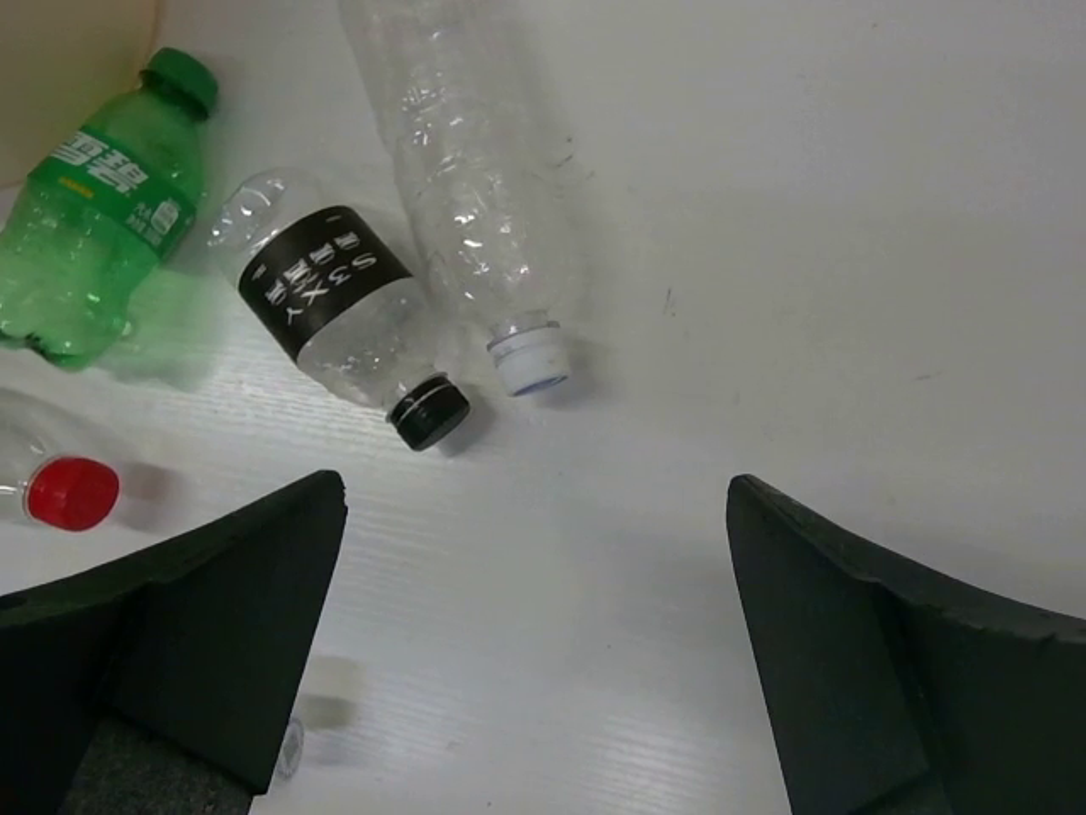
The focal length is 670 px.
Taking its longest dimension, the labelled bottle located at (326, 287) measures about 14.9 centimetres.
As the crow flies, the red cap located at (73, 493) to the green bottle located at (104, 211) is 12.3 centimetres.
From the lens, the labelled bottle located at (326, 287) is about 26.3 centimetres away.
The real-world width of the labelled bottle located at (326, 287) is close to 6.1 centimetres.
